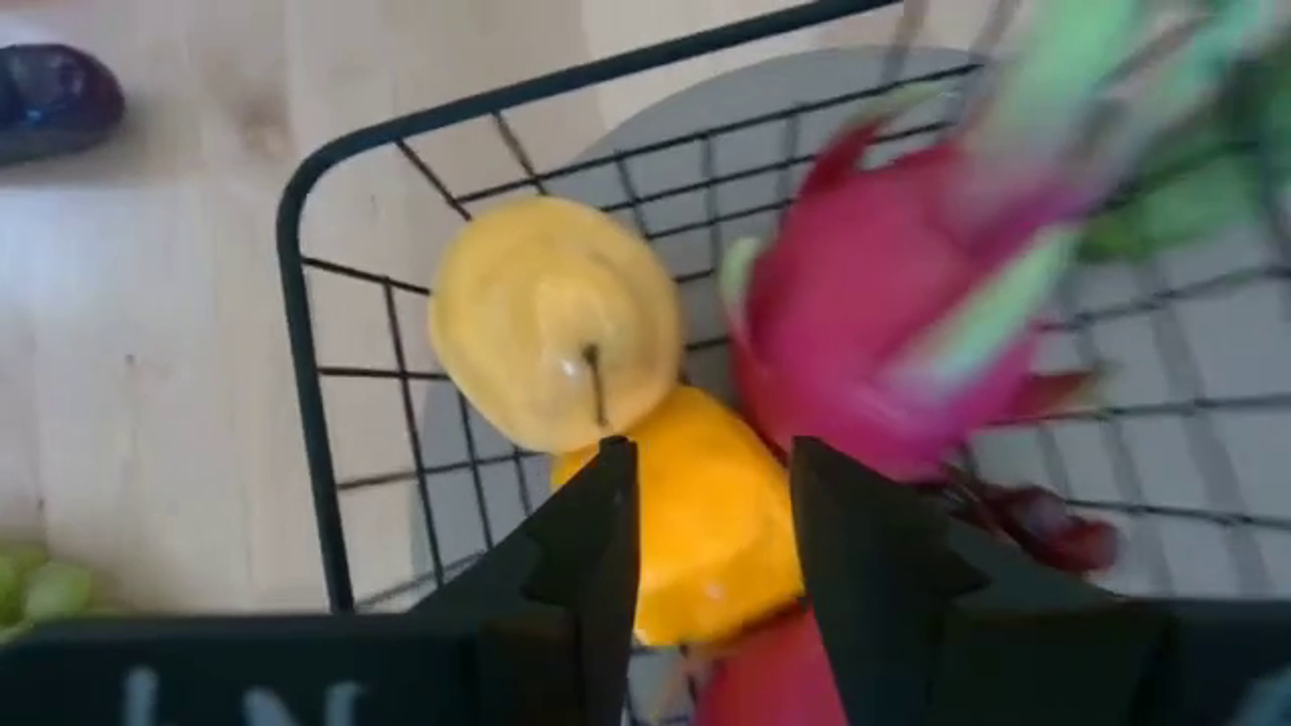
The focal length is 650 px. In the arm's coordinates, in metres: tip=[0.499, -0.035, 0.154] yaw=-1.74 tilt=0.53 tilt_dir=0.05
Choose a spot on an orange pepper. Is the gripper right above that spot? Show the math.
Orange pepper: at (696, 527)
Going straight down, the gripper lands at: (710, 468)
Offset right in the picture ≈ -0.004 m
Offset up in the picture ≈ -0.017 m
Picture right, in the arm's axes = (cos(yaw), sin(yaw)) = (cos(-1.74), sin(-1.74)) = (-0.168, -0.986)
Picture up, in the arm's axes = (-sin(yaw), cos(yaw)) = (0.986, -0.168)
Move = offset right · picture right + offset up · picture up = -0.004 · (-0.168, -0.986) + (-0.017) · (0.986, -0.168) = (-0.016, 0.007) m
New position = tip + move = (0.499, -0.035) + (-0.016, 0.007) = (0.483, -0.028) m
Distance to move = √((-0.016)² + 0.007²) = 0.017 m
Lined up (within 0.02 m)? 0.017 < 0.02, so yes
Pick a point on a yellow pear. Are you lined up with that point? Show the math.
Yellow pear: at (555, 333)
Going straight down, the gripper lands at: (710, 468)
Offset right in the picture ≈ -0.039 m
Offset up in the picture ≈ 0.035 m
Picture right, in the arm's axes = (cos(yaw), sin(yaw)) = (cos(-1.74), sin(-1.74)) = (-0.168, -0.986)
Picture up, in the arm's axes = (-sin(yaw), cos(yaw)) = (0.986, -0.168)
Move = offset right · picture right + offset up · picture up = -0.039 · (-0.168, -0.986) + 0.035 · (0.986, -0.168) = (0.041, 0.033) m
New position = tip + move = (0.499, -0.035) + (0.041, 0.033) = (0.540, -0.002) m
Distance to move = √(0.041² + 0.033²) = 0.053 m
Lined up (within 0.02 m)? 0.053 ≥ 0.02, so no
